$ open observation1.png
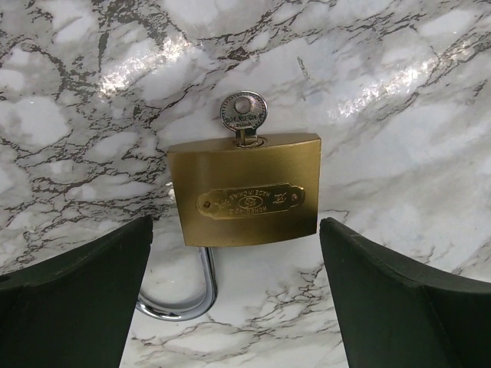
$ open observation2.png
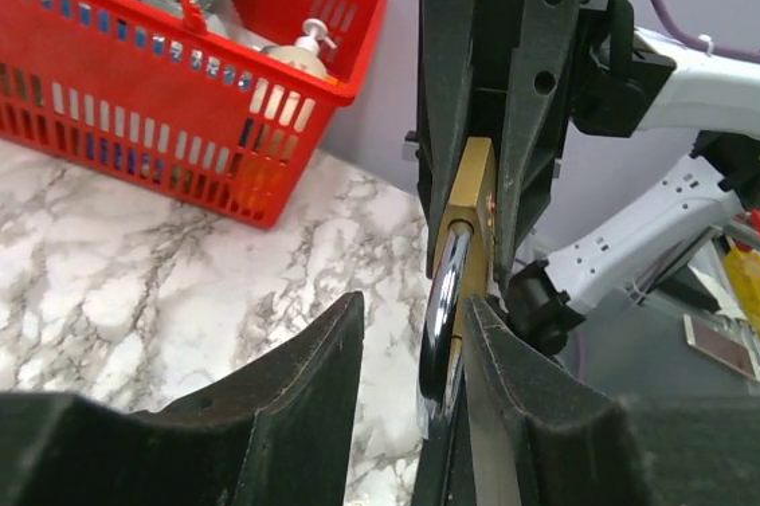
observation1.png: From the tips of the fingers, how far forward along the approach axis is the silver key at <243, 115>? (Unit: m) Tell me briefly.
Something like 0.023 metres.
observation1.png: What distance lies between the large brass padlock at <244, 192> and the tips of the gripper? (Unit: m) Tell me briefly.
0.024 metres away.
